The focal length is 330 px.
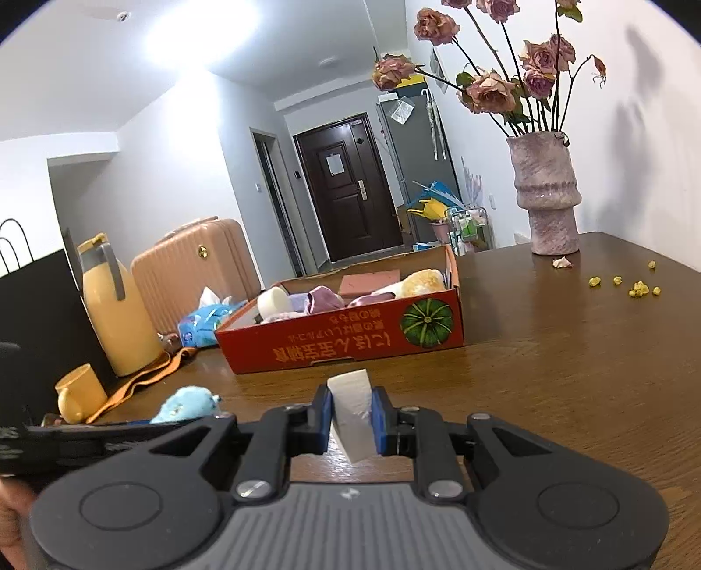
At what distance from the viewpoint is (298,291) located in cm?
61.4

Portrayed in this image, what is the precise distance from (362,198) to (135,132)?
3.284m

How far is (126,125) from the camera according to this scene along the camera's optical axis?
8.247ft

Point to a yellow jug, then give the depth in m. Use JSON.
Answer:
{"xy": [114, 307], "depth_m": 0.550}

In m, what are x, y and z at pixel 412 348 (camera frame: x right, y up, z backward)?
(0.067, -0.036, -0.364)

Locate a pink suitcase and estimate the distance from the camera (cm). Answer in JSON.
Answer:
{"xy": [197, 263], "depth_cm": 66.5}

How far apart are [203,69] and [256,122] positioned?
113.7 cm

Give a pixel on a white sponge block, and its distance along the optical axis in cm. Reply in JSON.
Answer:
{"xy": [353, 417], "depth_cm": 12.7}

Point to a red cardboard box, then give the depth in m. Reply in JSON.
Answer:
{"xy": [342, 342], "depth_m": 0.380}

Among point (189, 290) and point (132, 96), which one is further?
point (132, 96)

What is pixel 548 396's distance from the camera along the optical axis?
0.765ft

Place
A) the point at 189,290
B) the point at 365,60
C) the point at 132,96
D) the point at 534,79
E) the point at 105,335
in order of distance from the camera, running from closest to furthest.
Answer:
1. the point at 534,79
2. the point at 105,335
3. the point at 189,290
4. the point at 132,96
5. the point at 365,60

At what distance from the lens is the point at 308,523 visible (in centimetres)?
4.7

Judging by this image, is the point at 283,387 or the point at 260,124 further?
the point at 260,124

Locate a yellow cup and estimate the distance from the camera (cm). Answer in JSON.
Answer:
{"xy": [81, 399], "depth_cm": 42.4}

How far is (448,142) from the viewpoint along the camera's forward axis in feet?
8.461

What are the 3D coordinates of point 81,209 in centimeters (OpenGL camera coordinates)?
(-350.4, 138.4, -295.2)

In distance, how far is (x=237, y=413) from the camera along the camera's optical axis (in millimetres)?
349

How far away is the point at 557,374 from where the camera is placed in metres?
0.252

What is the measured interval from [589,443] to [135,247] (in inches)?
156.32

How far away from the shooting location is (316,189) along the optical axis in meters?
4.703

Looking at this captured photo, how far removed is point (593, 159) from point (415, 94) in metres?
2.664
